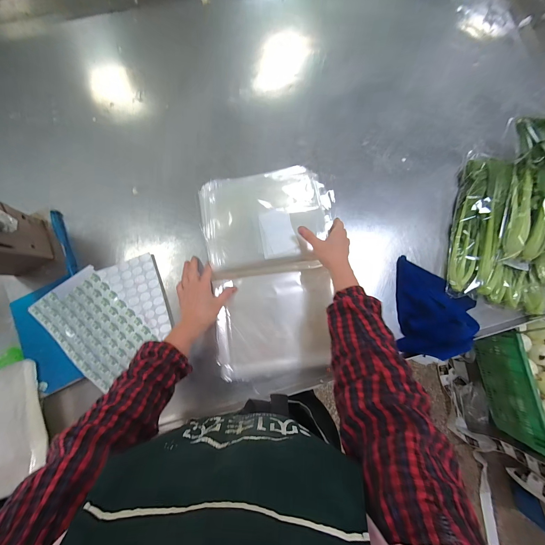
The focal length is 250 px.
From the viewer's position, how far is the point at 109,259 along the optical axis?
0.542 metres

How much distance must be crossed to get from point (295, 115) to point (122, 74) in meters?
0.488

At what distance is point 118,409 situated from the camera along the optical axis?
1.070 ft

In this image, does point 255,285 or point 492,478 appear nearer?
point 255,285

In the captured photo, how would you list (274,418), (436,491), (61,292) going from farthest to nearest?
(61,292)
(274,418)
(436,491)

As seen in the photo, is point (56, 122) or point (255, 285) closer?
point (255, 285)

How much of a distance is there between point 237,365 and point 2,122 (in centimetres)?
79.3

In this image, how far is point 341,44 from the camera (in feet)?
2.242

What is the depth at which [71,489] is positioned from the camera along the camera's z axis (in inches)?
9.16

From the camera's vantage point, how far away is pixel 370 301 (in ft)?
1.223

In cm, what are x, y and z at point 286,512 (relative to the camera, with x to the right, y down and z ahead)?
(1.2, 20.2, 20.7)

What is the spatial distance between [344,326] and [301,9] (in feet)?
2.899

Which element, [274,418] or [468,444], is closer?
[274,418]

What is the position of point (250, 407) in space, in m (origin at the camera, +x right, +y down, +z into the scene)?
(-0.038, 0.232, 0.422)

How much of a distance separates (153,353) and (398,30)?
1041 mm

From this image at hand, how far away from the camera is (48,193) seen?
0.556 meters

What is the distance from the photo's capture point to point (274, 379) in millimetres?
501

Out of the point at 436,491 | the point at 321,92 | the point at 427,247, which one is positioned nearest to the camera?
the point at 436,491

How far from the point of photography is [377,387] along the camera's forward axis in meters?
0.306

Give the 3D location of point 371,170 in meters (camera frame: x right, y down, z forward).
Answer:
(0.240, -0.248, 0.596)

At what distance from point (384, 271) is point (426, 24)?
755 mm

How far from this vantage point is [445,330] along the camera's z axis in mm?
475

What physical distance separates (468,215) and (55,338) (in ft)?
2.960
